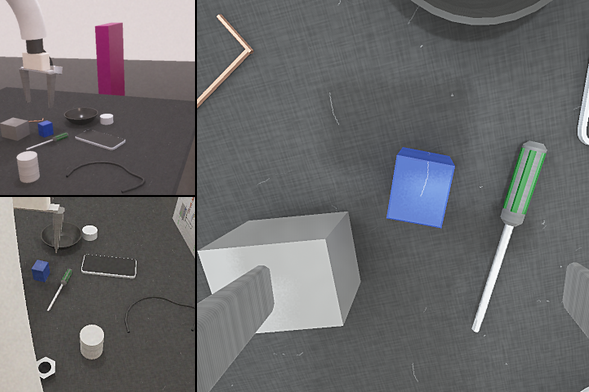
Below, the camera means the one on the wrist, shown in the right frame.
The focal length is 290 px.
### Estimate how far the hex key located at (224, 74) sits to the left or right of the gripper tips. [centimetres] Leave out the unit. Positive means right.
-11.4

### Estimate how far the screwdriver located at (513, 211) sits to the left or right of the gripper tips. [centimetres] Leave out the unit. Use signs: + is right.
5.8

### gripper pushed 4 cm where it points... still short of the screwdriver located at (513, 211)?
Yes.

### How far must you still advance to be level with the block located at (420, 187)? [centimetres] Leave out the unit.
6.3

